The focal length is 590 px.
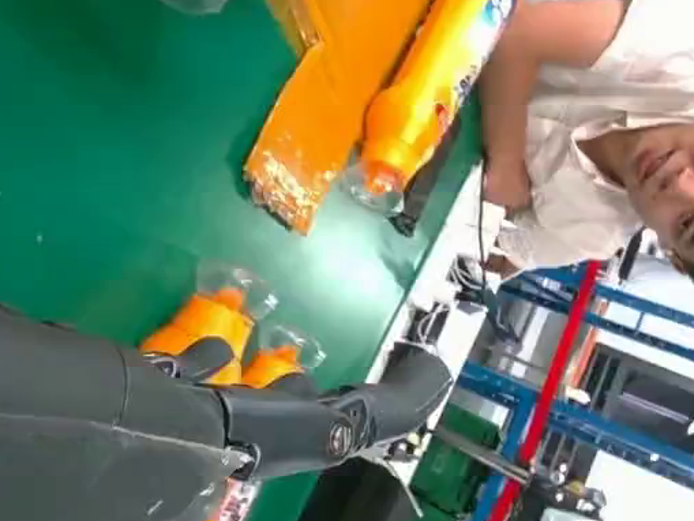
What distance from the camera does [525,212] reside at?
0.867 meters

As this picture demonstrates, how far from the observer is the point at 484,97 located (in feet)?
2.590

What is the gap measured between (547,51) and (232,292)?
508mm

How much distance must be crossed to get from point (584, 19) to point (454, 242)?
333mm

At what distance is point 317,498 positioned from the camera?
76.7 cm

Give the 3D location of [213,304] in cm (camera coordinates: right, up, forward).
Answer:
(-9.1, -3.0, 39.4)

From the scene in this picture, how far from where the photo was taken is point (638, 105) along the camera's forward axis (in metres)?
0.698

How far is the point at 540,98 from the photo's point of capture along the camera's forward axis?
759mm

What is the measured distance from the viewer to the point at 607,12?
66.5cm

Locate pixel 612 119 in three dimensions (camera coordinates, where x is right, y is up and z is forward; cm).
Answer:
(31.4, 16.8, 71.5)

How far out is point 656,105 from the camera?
69.0 centimetres

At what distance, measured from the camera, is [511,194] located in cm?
85.1

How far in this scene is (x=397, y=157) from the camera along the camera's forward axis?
510mm

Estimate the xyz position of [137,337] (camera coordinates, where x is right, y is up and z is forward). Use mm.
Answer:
(-145, -53, 399)
